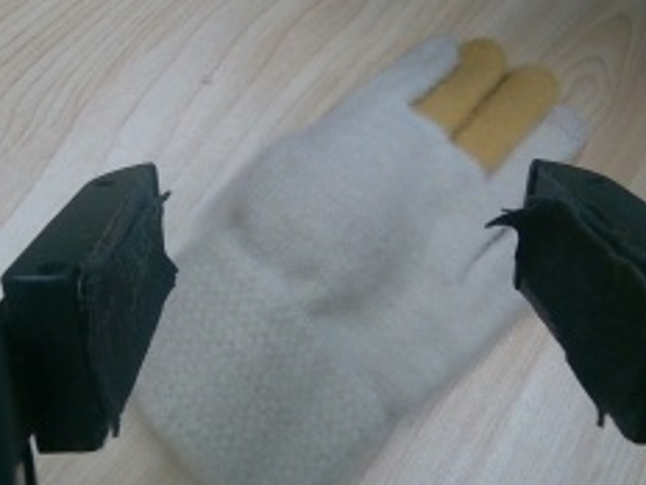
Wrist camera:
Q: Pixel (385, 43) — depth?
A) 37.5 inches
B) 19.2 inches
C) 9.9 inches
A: C
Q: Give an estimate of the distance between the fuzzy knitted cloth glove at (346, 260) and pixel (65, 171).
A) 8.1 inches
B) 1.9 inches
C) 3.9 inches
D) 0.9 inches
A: C
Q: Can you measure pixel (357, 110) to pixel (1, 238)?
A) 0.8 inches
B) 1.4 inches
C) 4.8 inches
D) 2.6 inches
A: C
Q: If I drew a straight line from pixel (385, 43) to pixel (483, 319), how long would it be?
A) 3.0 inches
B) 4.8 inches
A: B
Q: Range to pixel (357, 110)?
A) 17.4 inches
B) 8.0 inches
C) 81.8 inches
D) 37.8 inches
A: B
